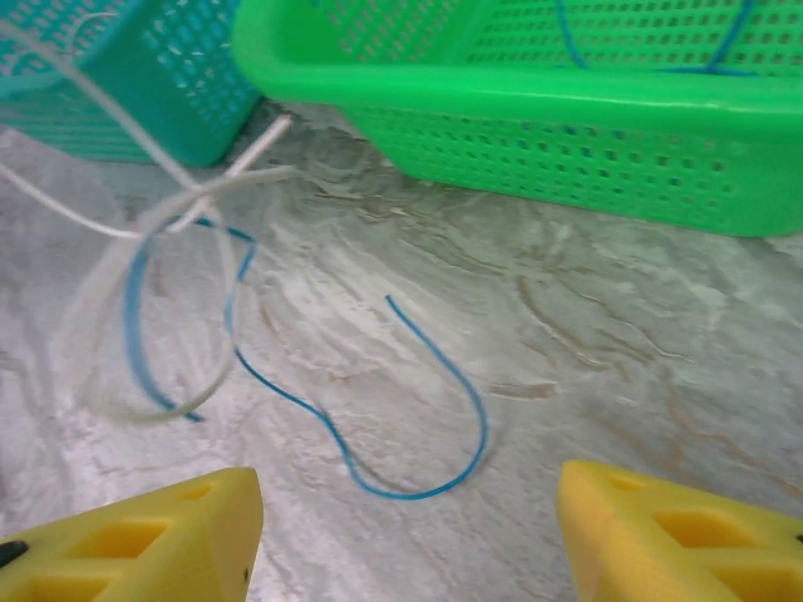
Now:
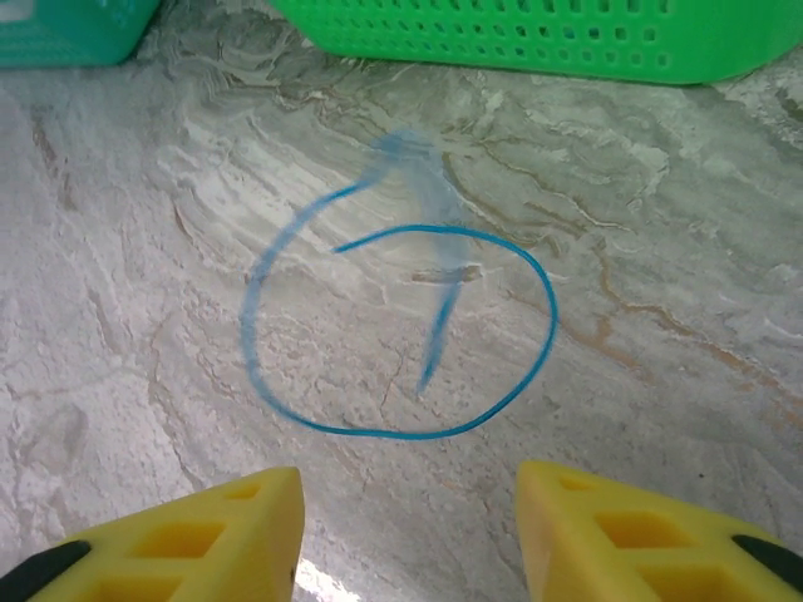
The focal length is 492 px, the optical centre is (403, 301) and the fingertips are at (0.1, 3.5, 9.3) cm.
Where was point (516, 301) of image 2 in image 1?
[590, 420]
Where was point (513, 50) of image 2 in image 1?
[580, 189]
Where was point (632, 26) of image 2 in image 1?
[689, 180]
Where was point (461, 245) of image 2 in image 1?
[536, 363]
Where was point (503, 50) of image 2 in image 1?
[570, 189]
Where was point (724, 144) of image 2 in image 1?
[776, 291]
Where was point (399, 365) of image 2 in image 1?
[481, 472]
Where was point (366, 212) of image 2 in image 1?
[446, 324]
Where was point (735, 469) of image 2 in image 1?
out of view
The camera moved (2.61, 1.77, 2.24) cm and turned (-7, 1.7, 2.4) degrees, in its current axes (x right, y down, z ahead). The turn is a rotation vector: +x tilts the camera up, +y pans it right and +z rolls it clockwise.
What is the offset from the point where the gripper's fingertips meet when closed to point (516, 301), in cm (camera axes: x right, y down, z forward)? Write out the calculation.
In image 1: (590, 420)
Lens distortion: small
Without the rotation = (590, 420) rotated by (7, -1.7, -2.4) degrees = (573, 350)
Disparity in x = 573 - 516 = 57 px
Pixels from centre = 573 - 403 = 170 px
Depth = (focal length · move right - pixels from centre · move ahead) / disparity = (492 · 2.61 - 170 · 2.24) / 57 = (1284.12 - 380.8) / 57 = 903.32 / 57 = 15.8 cm
Right of the camera = (x - centre x) · depth / focal length = (516 - 403) · 15.8 / 492 = 3.6 cm
Down from the camera = (y - centre y) · depth / focal length = (301 - 301) · 15.8 / 492 = 0.0 cm
Offset = (right, down, depth) - fingertips = (3.6, 0.0, 15.8) - (0.1, 3.5, 9.3) = (3.5, -3.5, 6.5) cm
If I closed now, would that point be between the fingertips? no
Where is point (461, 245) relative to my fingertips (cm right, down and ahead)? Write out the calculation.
In image 1: (536, 363)
Lens distortion: small
Without the rotation = (536, 363) rotated by (7, -1.7, -2.4) degrees = (521, 297)
Disparity in x = 521 - 461 = 60 px
Pixels from centre = 521 - 403 = 118 px
Depth = (focal length · move right - pixels from centre · move ahead) / disparity = (492 · 2.61 - 118 · 2.24) / 60 = (1284.12 - 264.32) / 60 = 1019.8 / 60 = 17.0 cm
Right of the camera = (x - centre x) · depth / focal length = (461 - 403) · 17.0 / 492 = 2.0 cm
Down from the camera = (y - centre y) · depth / focal length = (245 - 301) · 17.0 / 492 = -1.9 cm
Offset = (right, down, depth) - fingertips = (2.0, -1.9, 17.0) - (0.1, 3.5, 9.3) = (1.9, -5.4, 7.7) cm
If I closed now, would that point be between the fingertips? no
